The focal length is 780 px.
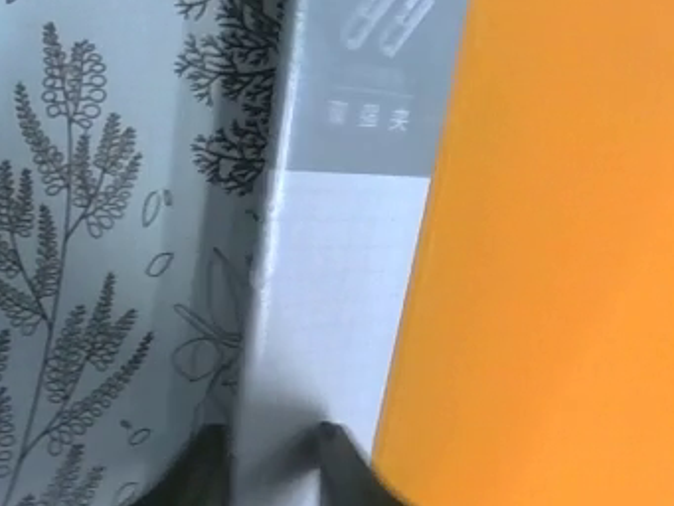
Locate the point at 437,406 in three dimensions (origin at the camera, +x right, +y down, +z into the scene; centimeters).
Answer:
(2.2, 3.4, 16.9)

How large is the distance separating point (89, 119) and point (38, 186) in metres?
0.014

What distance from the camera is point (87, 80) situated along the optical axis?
125 millimetres

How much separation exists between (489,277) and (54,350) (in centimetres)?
8.8

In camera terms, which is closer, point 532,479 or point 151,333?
point 151,333

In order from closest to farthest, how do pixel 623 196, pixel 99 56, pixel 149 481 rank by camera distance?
pixel 99 56, pixel 149 481, pixel 623 196

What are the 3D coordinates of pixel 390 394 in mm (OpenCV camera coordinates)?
(11, 30, 162)

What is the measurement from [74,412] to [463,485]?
0.092 m

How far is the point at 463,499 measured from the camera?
18.1cm

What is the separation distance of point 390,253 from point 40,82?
0.068 m

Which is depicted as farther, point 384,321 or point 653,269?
point 653,269

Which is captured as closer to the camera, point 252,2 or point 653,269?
point 252,2

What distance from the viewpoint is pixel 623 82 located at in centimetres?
16.7

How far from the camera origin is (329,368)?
0.147 m

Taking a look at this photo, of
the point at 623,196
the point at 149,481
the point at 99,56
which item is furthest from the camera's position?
the point at 623,196

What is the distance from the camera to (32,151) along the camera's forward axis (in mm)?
123

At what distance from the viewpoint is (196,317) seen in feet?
0.471

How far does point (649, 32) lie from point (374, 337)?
0.084 m

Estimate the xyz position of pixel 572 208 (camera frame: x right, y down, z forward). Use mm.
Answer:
(49, -9, 171)

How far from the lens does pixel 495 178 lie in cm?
15.9

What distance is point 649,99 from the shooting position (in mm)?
172

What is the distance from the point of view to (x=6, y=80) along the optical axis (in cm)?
11.9

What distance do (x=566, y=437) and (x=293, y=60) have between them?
117 mm
